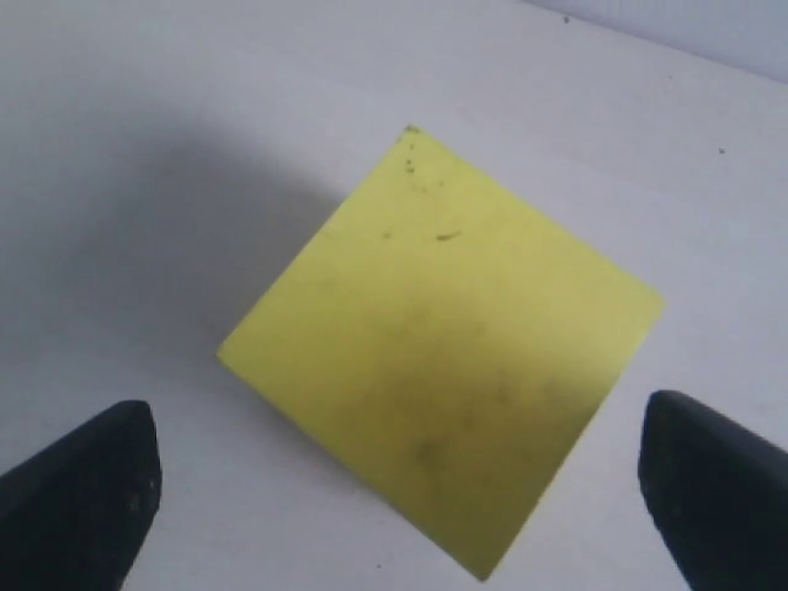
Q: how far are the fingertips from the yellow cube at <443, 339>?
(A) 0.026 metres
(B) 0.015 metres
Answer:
A
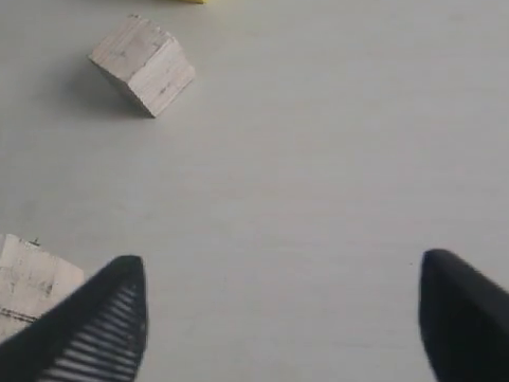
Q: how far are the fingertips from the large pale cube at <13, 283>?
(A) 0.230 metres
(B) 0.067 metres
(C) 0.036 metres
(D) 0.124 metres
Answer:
A
